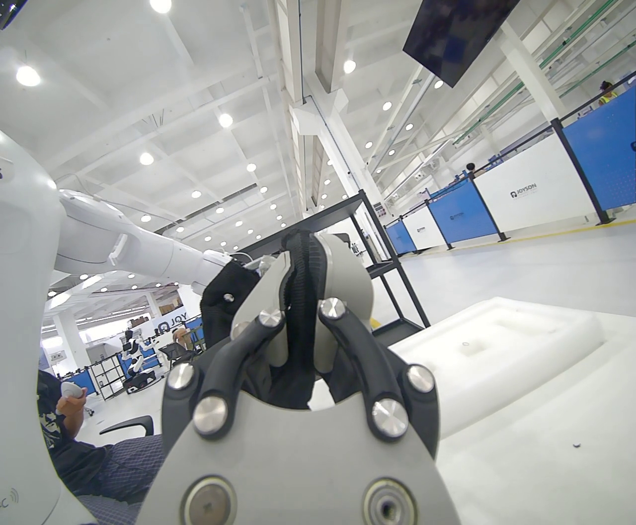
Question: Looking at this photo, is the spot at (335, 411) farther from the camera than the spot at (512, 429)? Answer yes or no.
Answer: no

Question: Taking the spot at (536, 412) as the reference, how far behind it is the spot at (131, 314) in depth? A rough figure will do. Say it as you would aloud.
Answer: five hundred thirty-eight centimetres

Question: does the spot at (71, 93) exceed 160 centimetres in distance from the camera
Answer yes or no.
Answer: yes

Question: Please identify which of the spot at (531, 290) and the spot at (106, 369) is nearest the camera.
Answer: the spot at (531, 290)

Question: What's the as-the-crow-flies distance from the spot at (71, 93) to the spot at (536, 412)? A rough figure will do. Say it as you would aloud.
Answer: four hundred eighty centimetres

